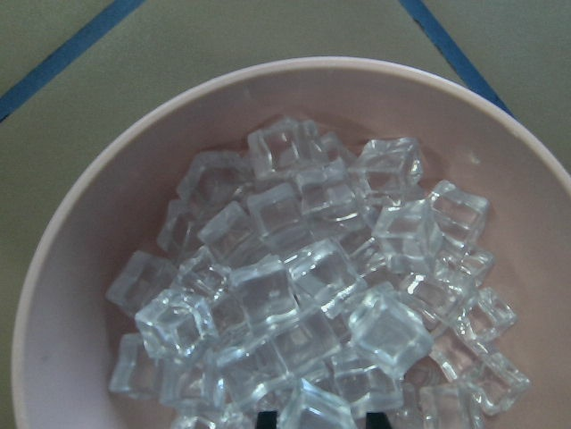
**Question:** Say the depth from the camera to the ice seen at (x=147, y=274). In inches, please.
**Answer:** 6.9

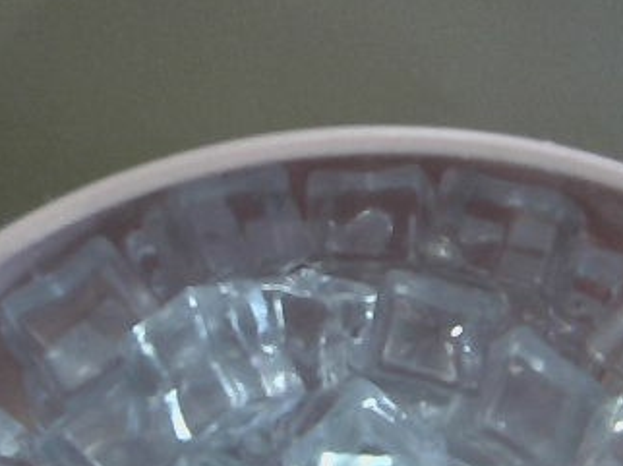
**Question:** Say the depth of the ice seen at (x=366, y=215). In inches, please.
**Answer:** 6.8

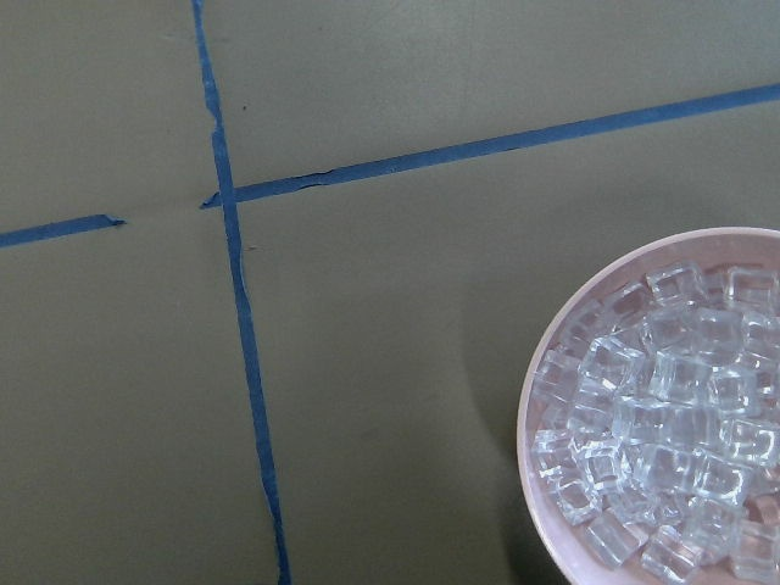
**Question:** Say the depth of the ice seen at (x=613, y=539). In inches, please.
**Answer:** 12.0

